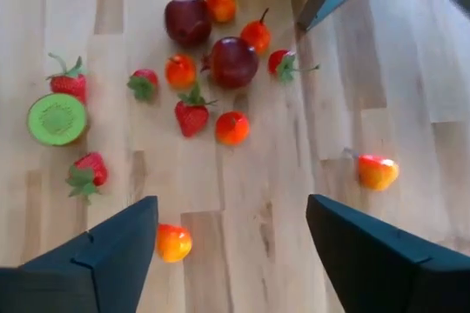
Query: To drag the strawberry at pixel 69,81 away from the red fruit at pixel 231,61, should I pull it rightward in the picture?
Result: no
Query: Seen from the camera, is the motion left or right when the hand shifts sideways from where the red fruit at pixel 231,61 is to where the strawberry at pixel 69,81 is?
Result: left
